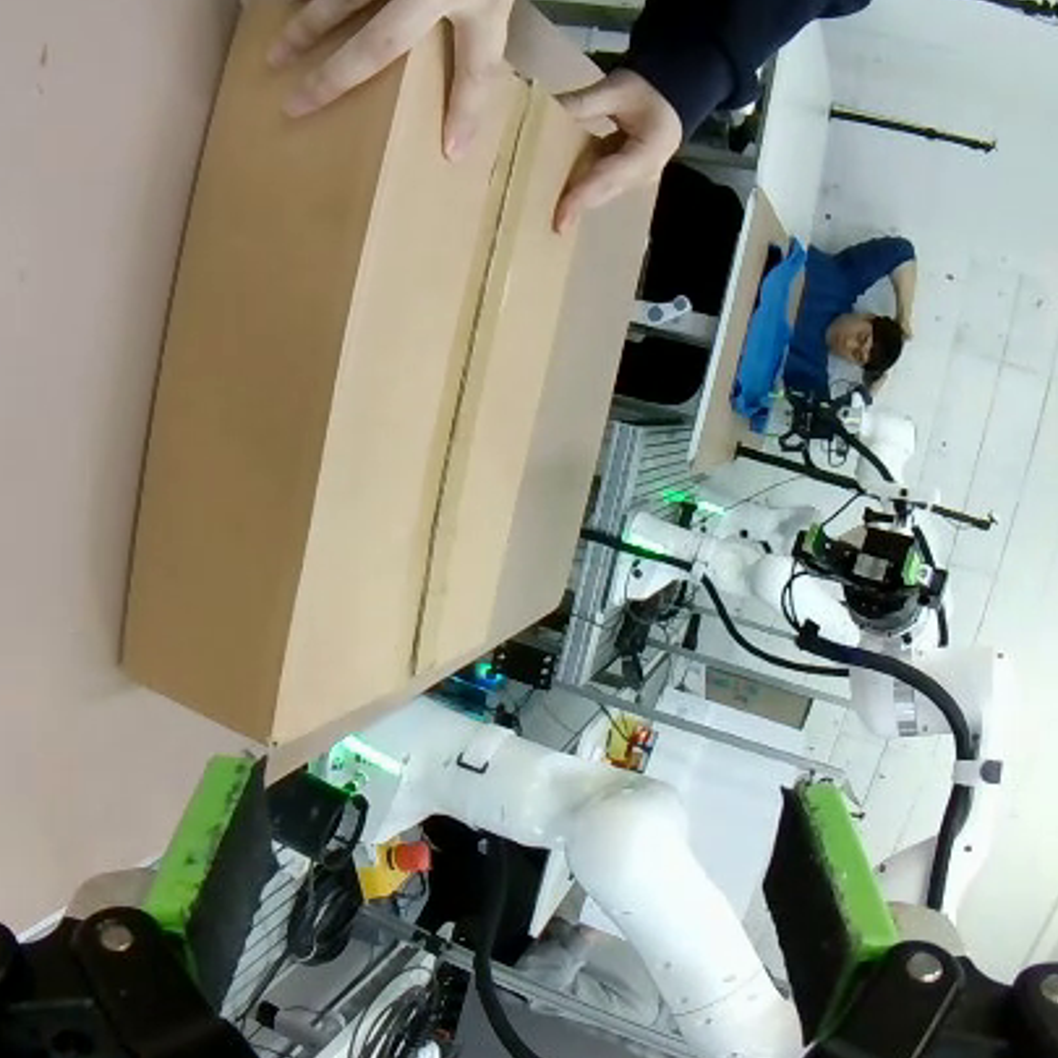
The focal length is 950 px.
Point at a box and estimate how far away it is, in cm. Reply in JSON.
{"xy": [369, 359], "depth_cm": 41.0}
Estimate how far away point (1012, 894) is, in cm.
329.7
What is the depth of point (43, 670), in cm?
42.5
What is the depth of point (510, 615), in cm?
101.8
